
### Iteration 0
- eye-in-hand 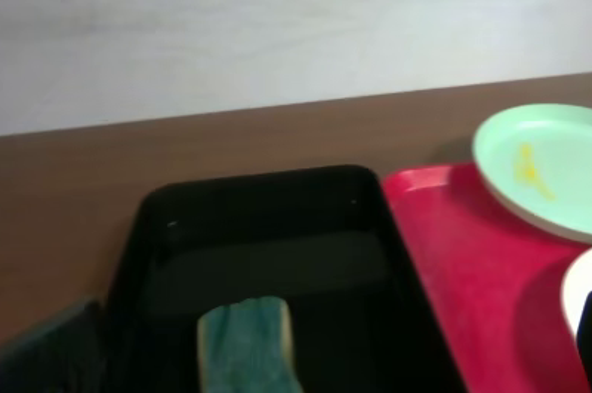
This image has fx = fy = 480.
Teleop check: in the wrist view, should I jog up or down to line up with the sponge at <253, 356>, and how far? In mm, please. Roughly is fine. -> 140 mm down
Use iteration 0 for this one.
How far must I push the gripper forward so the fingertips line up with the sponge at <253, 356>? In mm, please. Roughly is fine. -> about 112 mm

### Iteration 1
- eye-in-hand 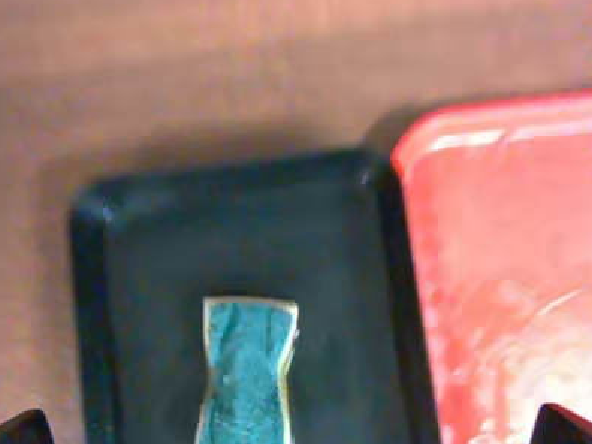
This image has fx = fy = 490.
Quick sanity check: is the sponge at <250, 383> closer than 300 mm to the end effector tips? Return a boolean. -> true
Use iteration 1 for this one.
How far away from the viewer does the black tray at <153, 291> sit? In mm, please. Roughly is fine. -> about 301 mm
